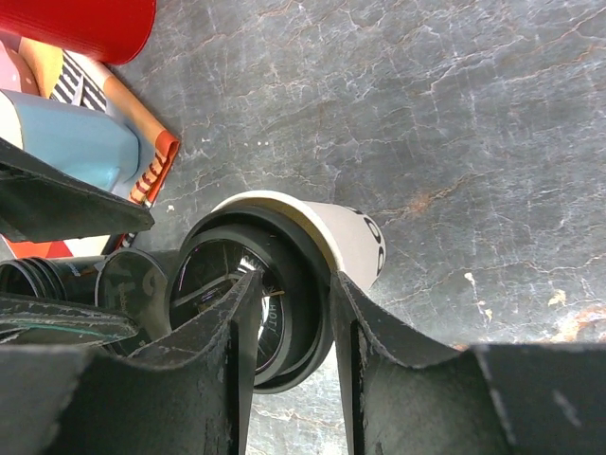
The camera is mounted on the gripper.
Give an estimate of the distance between the spot at [344, 116] and the spot at [318, 40]. Measure in cm. Return JSON. Answer: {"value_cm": 6.0}
The spot at [318, 40] vs the spot at [298, 361], which is nearer the lens? Return JSON. Answer: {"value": "spot at [298, 361]"}
Give the depth of the spot at [344, 116] relative to the camera. Measure in cm. Return JSON. Answer: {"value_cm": 26.5}
